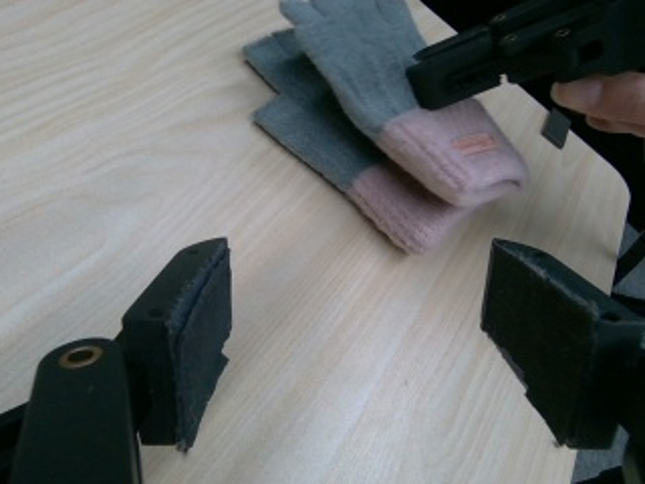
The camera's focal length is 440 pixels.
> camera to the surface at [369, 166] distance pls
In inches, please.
approx. 9.1 inches
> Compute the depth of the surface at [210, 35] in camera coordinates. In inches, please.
approx. 10.0 inches
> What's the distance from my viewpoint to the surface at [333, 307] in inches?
approx. 7.9 inches
